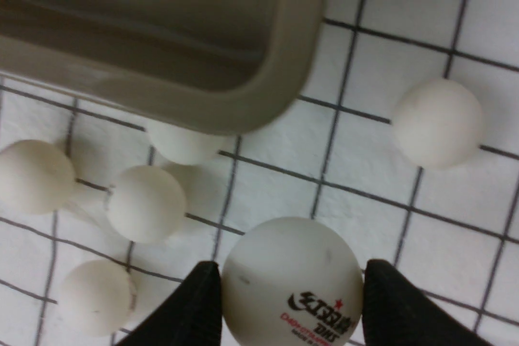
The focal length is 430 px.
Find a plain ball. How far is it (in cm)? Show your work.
Pixel: (437, 120)
Endpoints: (425, 82), (452, 165)
Apparent size = √((452 - 425)² + (165 - 82)²) = 87 px
Real size ≈ 4.0 cm
Depth = focal length × real size / apparent size = 430 × 4.0 / 87 = 19.8 cm
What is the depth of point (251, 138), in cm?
23.9
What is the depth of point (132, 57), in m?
0.183
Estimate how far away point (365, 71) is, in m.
0.226
